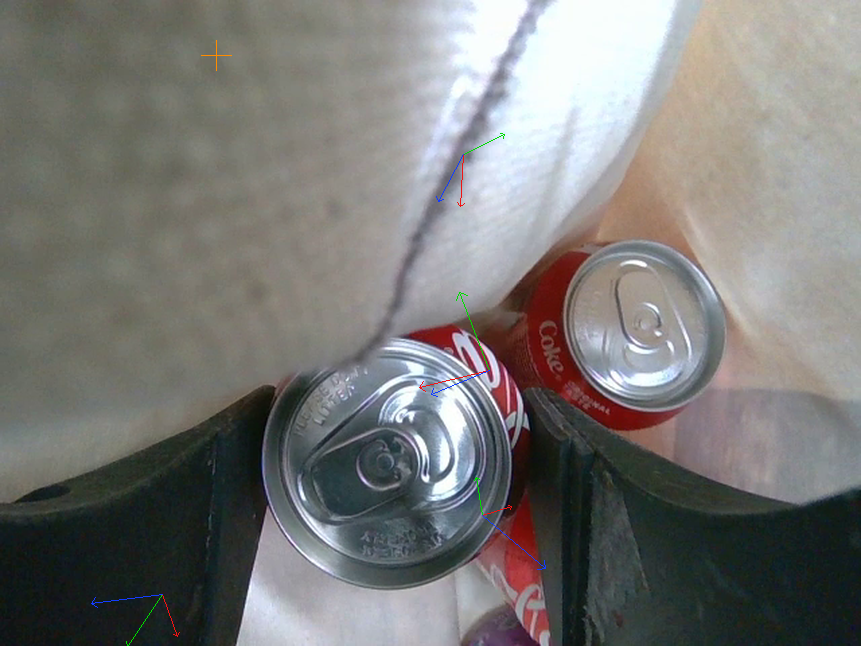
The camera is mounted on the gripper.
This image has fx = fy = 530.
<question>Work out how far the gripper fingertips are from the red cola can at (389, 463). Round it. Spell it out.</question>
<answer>four centimetres</answer>
